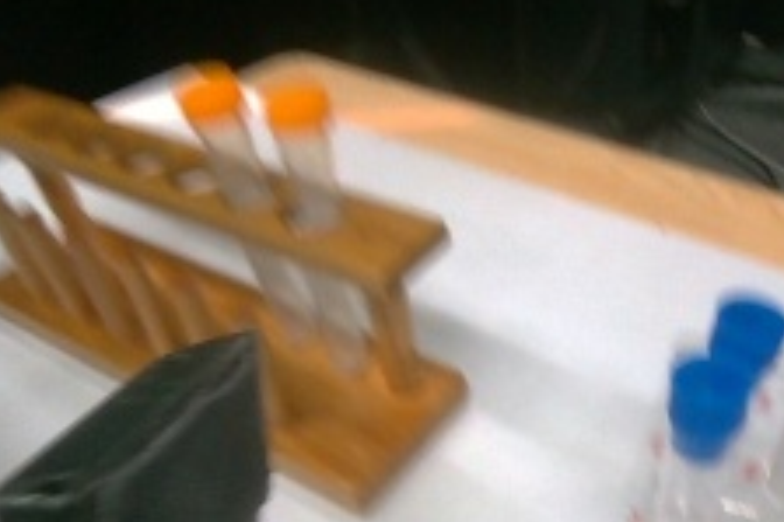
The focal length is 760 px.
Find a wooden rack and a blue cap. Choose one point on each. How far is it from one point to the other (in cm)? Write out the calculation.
Wooden rack: pixel (117, 299), depth ≈ 30.6 cm
Blue cap: pixel (708, 383), depth ≈ 15.1 cm
Gap across the image ≈ 20.0 cm
Depth gap = 30.6 - 15.1 = 15.5 cm
Total distance = sqrt(gap across the image^2 + depth gap^2) = sqrt(20.0^2 + 15.5^2) = 25.3 cm
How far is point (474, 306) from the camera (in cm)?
35.6
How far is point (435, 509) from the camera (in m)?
0.27
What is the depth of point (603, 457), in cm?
28.5
